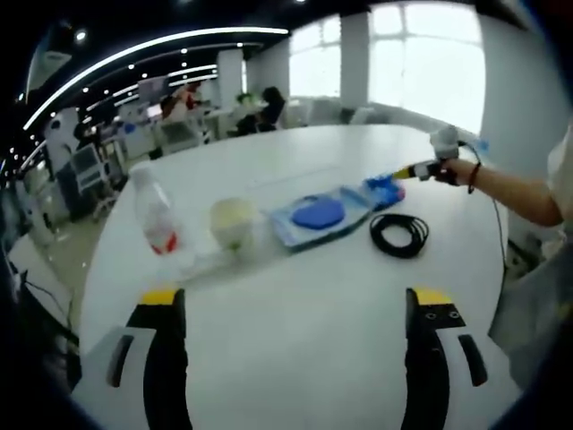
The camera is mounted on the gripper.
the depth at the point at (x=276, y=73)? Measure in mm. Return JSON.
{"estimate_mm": 4073}

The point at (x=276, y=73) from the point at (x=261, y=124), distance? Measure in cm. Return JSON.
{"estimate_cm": 300.8}

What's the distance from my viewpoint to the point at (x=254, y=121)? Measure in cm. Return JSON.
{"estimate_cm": 246.4}

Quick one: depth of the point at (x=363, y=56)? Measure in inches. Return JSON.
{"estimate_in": 80.7}

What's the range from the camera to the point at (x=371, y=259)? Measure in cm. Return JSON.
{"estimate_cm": 27.4}

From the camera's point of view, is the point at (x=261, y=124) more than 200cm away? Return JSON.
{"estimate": true}

